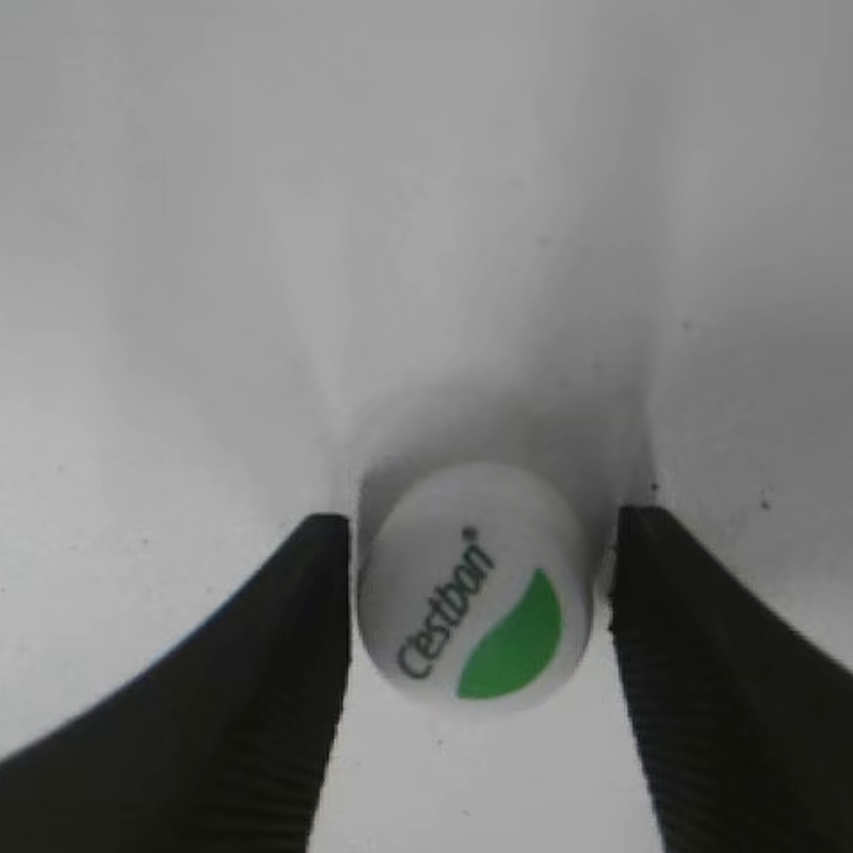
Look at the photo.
What is the fingertip distance to the cap seen at (473, 610) (inches)?
approximately 0.6 in
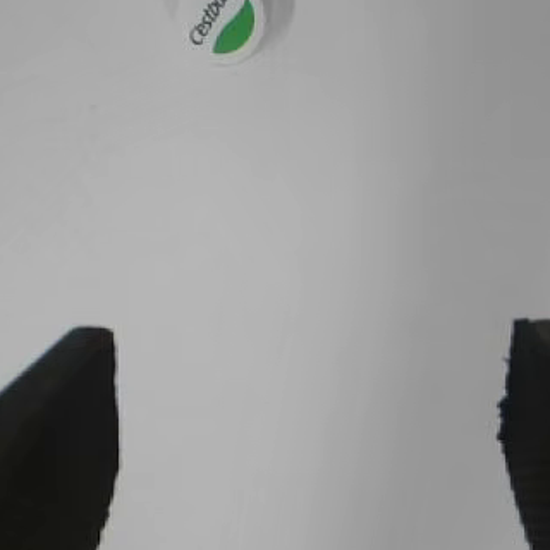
What is the fingertip distance to the cap seen at (220, 14) (inches)?
approximately 7.3 in
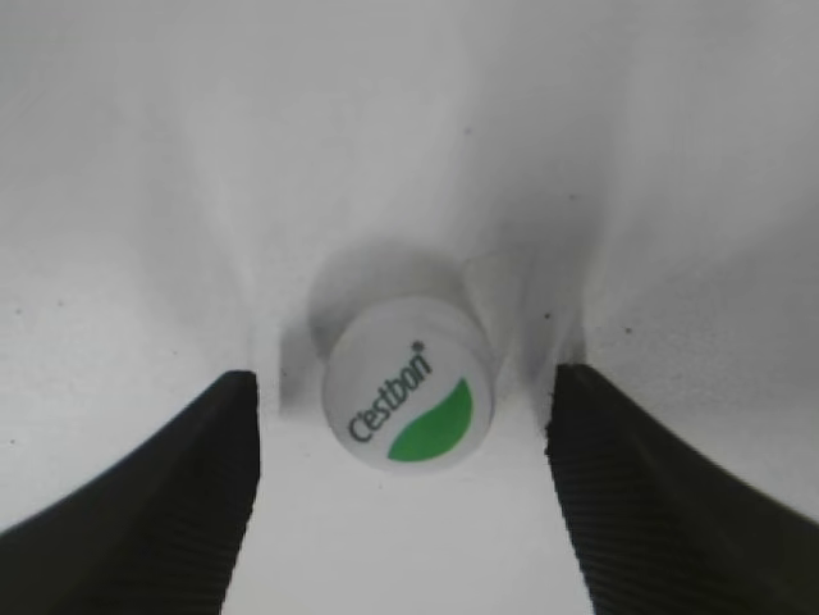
What is the fingertip distance to the cap seen at (406, 396) (inches)?
approximately 0.6 in
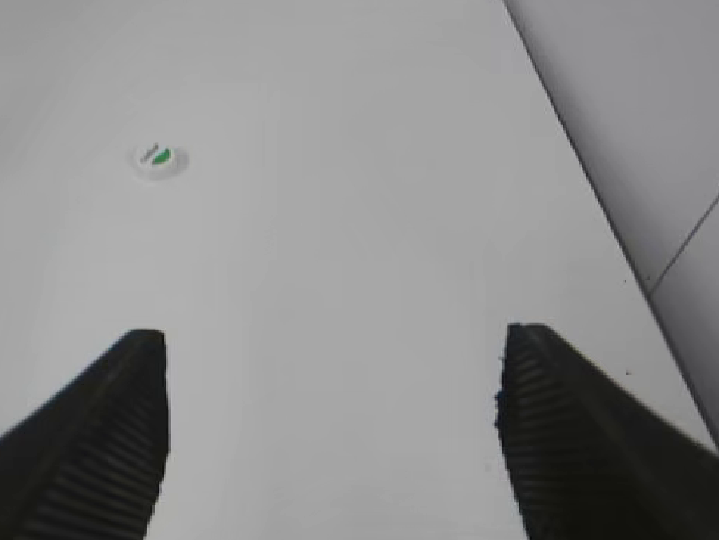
What is the fingertip distance to the cap seen at (162, 158) (inches)?
approximately 17.5 in
